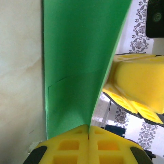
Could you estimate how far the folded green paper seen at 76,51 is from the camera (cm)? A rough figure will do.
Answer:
The camera sees the folded green paper seen at 76,51 at a depth of 7 cm.
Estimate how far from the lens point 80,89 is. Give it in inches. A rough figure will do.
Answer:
The distance from the camera to point 80,89 is 3 in.
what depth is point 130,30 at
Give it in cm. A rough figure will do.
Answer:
In camera coordinates, point 130,30 has a depth of 53 cm.
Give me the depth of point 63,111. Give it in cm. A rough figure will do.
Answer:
Point 63,111 appears at a camera distance of 8 cm.
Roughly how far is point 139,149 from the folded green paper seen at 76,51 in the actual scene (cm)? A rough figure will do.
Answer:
In the real scene, point 139,149 and the folded green paper seen at 76,51 are separated by 6 cm, point to point.
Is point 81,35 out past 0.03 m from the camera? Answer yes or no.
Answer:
yes
